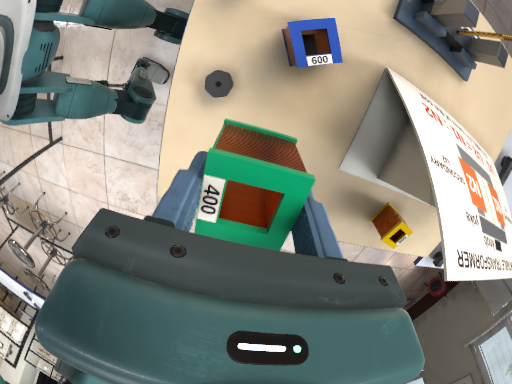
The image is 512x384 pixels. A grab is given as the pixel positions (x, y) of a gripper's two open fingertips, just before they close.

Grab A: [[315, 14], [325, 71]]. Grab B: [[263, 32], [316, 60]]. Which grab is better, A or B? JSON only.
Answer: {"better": "A", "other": "finger_hits_object"}

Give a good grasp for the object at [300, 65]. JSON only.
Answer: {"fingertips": [[304, 16], [315, 71]]}

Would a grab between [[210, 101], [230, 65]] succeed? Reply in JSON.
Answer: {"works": true}

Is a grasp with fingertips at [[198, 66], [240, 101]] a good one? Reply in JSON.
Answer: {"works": true}

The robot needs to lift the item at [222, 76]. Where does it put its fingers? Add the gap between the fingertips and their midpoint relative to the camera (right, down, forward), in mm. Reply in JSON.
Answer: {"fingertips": [[209, 66], [232, 100]], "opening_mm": 61, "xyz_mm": [-50, -154, 286]}

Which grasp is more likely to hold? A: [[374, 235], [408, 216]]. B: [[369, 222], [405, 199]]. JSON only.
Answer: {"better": "A", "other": "slips"}

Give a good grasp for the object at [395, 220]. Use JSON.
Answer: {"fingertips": [[377, 235], [404, 215]]}

